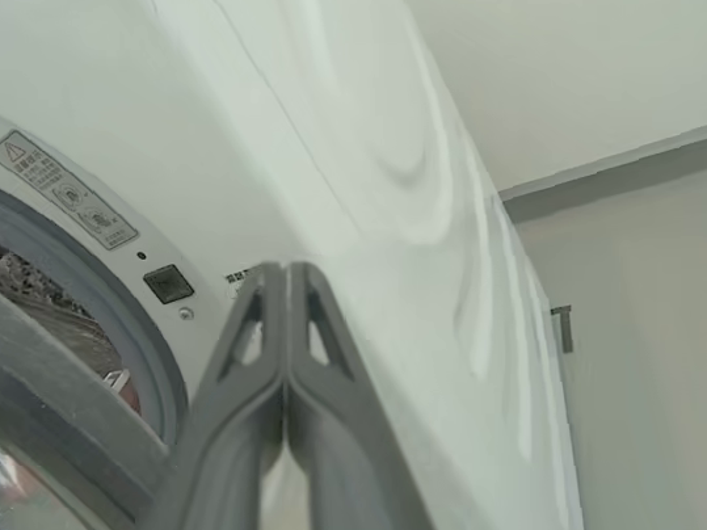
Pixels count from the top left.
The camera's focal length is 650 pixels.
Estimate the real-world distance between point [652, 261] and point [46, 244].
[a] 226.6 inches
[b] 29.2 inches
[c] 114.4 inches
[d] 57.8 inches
b
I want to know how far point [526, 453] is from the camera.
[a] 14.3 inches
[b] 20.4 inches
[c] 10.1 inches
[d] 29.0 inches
b
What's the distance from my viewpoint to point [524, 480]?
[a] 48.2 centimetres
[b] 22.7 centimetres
a
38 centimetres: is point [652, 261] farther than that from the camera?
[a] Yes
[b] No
a
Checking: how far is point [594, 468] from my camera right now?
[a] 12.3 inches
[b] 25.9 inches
b
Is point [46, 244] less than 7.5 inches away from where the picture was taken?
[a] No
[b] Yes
a
